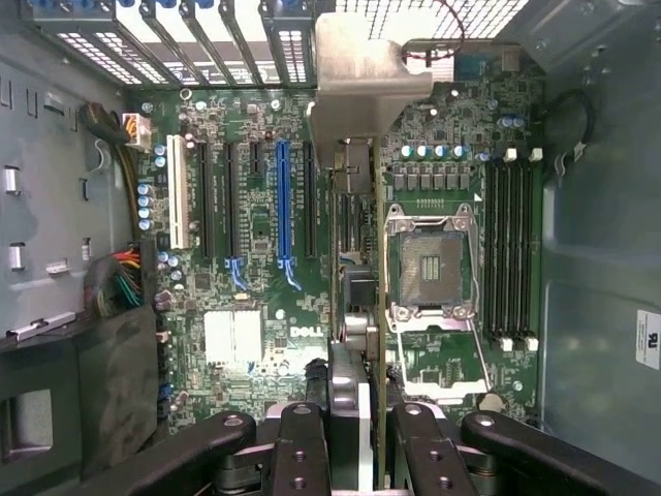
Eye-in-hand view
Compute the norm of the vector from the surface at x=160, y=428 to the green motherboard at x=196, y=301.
10.7 centimetres

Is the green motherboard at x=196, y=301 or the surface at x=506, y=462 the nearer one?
the surface at x=506, y=462

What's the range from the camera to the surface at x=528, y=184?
31.9 centimetres

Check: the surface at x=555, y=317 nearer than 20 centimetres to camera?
nope

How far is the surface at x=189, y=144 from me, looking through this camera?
30.6 centimetres

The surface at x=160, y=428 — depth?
32.4 centimetres

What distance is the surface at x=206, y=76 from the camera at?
29.3 centimetres

